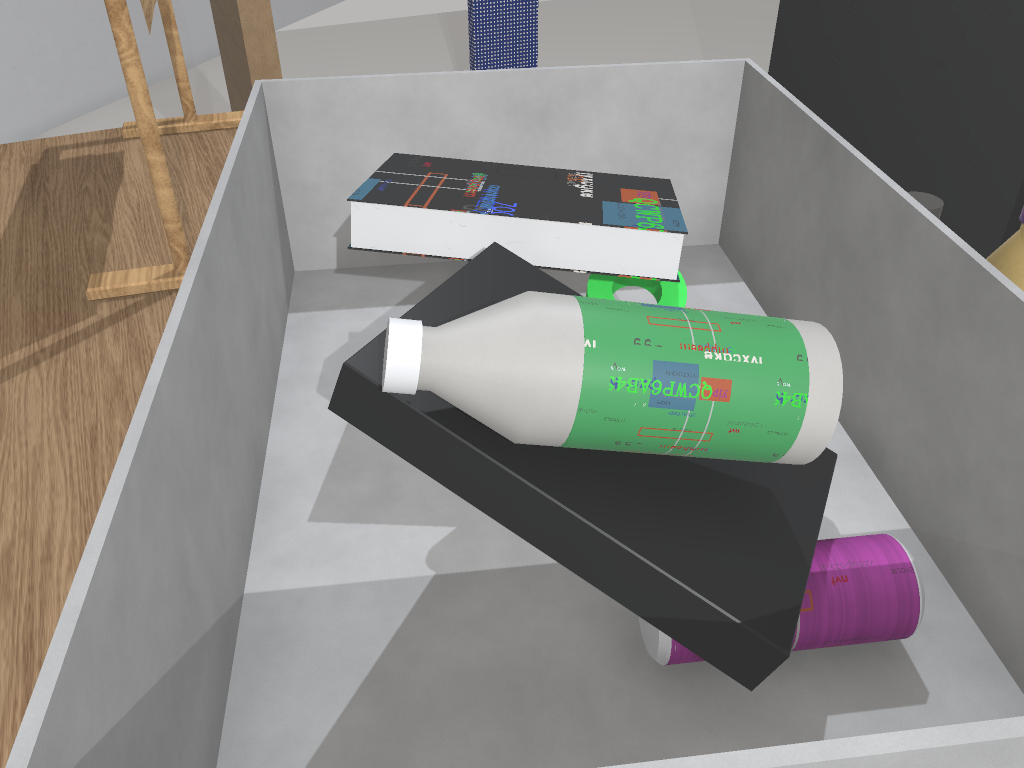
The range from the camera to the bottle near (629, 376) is 339 mm.
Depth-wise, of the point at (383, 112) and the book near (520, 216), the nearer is the book near (520, 216).
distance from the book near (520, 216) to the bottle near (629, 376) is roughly 201 mm
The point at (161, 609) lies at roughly 343 mm from the camera.
